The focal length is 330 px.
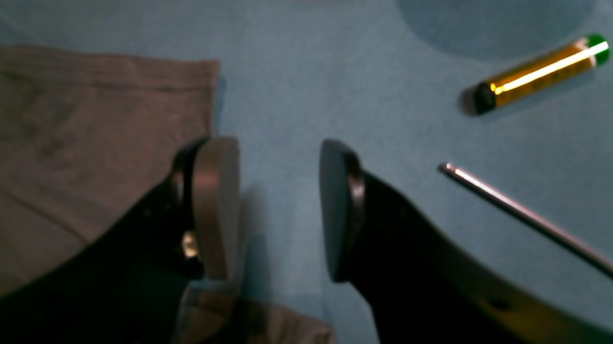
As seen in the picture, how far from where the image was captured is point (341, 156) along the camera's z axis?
0.090 m

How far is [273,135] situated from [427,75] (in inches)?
3.16

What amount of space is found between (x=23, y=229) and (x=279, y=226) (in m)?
0.160

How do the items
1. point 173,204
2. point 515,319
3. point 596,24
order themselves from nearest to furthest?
point 515,319 → point 173,204 → point 596,24

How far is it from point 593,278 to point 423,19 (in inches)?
5.73

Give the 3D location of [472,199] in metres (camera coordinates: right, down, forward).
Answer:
(0.079, 0.013, 0.166)

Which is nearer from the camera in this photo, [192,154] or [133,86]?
[192,154]

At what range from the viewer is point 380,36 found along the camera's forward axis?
168 mm

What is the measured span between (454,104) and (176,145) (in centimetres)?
14.4

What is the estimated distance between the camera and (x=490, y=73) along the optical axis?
165 millimetres

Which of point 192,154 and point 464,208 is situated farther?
point 464,208

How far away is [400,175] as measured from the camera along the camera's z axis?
0.168 meters

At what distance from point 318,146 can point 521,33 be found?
0.107 meters

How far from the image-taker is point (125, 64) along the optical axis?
0.181 meters

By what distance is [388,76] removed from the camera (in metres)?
0.168

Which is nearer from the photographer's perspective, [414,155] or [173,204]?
[173,204]

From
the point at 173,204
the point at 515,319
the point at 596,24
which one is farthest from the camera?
the point at 596,24

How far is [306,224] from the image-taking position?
0.172 metres

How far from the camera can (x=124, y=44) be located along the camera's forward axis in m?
0.181

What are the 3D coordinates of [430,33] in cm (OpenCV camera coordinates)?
(5.9, -6.6, 16.6)

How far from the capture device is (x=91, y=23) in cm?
18.3

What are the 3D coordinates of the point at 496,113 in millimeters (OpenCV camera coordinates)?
(89, -27, 165)
